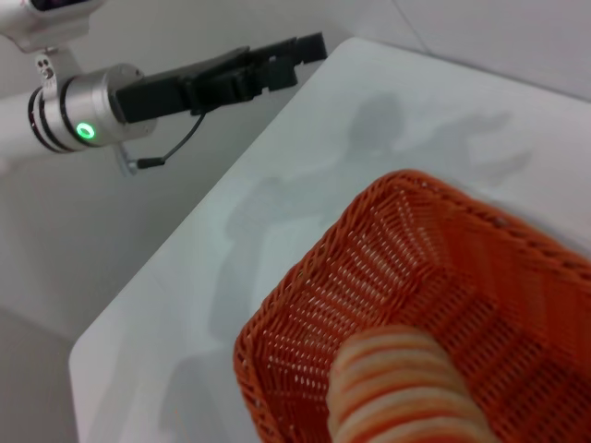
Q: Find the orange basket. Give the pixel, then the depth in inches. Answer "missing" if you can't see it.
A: 306,287, 18 inches
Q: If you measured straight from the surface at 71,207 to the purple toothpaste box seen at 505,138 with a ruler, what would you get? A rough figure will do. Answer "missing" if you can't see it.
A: missing
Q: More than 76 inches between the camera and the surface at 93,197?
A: No
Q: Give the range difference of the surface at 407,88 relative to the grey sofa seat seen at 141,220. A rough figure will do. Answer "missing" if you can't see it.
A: missing
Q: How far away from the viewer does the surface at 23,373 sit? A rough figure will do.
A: 37 inches
